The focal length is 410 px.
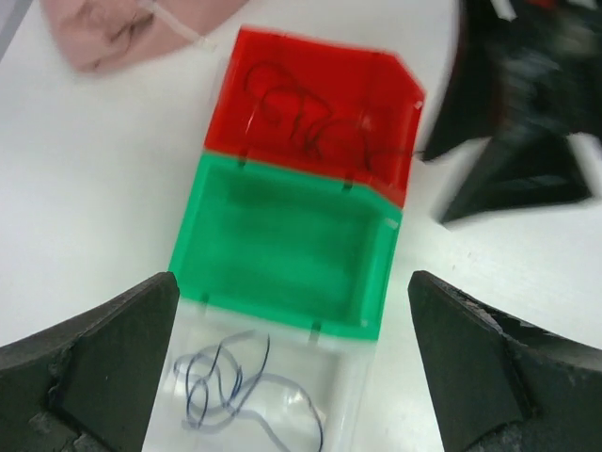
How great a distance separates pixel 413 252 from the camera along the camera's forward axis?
15.61 inches

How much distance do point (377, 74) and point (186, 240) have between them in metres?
0.22

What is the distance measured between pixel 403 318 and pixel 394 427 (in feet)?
0.32

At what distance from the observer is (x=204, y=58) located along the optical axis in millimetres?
436

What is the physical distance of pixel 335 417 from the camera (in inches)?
14.55

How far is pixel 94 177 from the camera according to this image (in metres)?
0.41

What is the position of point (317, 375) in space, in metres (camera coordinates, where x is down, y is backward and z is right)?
(0.138, -0.376, 0.015)

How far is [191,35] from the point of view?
426 millimetres

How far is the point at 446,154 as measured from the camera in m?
0.27

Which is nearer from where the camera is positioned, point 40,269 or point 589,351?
point 589,351

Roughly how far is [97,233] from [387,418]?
1.090ft

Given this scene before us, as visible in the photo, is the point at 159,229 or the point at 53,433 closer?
the point at 53,433

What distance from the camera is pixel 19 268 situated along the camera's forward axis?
1.312ft

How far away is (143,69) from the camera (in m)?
0.43

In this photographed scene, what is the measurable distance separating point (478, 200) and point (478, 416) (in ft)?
0.49

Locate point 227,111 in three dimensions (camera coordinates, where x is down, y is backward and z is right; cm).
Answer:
(-9.6, -34.2, -6.3)

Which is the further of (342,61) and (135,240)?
(135,240)

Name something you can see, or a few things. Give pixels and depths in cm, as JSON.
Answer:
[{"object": "red bin", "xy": [390, 122], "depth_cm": 39.6}]
